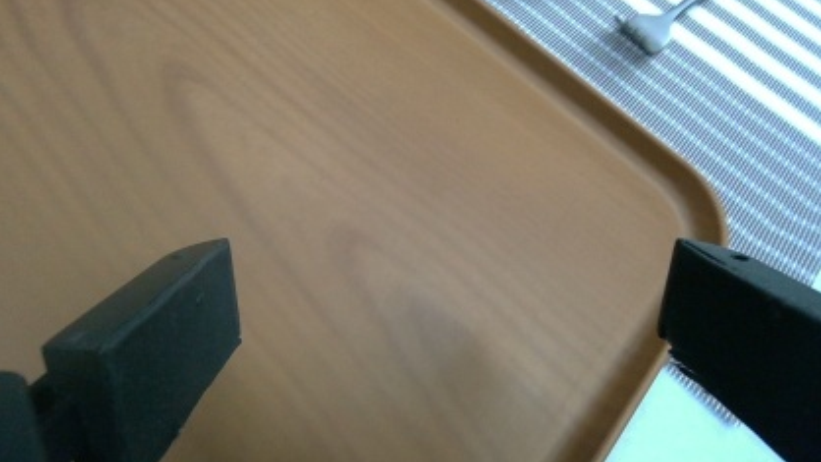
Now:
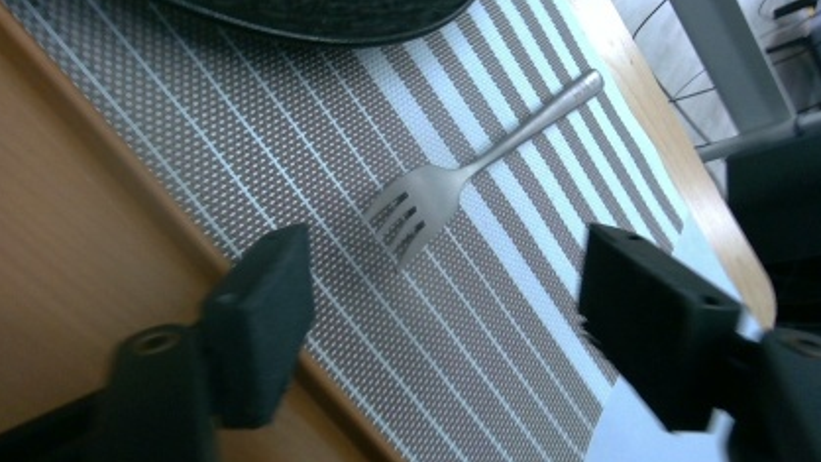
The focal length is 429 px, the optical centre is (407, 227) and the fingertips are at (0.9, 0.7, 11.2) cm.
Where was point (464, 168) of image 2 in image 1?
[667, 14]
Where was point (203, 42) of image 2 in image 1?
out of view
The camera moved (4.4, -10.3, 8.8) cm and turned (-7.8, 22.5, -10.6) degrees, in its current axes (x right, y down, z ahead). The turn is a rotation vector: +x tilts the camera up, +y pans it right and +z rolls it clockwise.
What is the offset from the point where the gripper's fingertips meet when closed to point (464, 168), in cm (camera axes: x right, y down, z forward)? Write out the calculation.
Match in image 1: (667, 14)
Lens distortion: small
Without the rotation = (667, 14) rotated by (7.8, -22.5, 10.6) degrees = (518, 10)
Shift in y = 10 - 168 = -158 px
Pixels from centre = 10 - 227 = -217 px
Depth = (focal length * move down - pixels from centre * move ahead) / shift = (429 * (-10.3) - (-217) * 8.8) / (-158) = (-4418.7 - (-1909.6)) / (-158) = -2509.1 / (-158) = 15.9 cm
Right of the camera = (x - centre x) * depth / focal length = (464 - 407) * 15.9 / 429 = 2.1 cm
Down from the camera = (y - centre y) * depth / focal length = (168 - 227) * 15.9 / 429 = -2.2 cm
From the fingertips = (right, down, depth) - fingertips = (2.1, -2.2, 15.9) - (0.9, 0.7, 11.2) = (1.2, -2.9, 4.7) cm
Between the fingers? no
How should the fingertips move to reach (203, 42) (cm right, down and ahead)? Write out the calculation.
Match in image 1: out of view, so can't triangulate
Depth ~ 11.8 cm
Right of the camera = (x - centre x) * depth / focal length = (203 - 407) * 11.8 / 429 = -5.6 cm
Down from the camera = (y - centre y) * depth / focal length = (42 - 227) * 11.8 / 429 = -5.1 cm
From the fingertips = (right, down, depth) - fingertips = (-5.6, -5.1, 11.8) - (0.9, 0.7, 11.2) = (-6.5, -5.8, 0.6) cm
Between the fingers? no
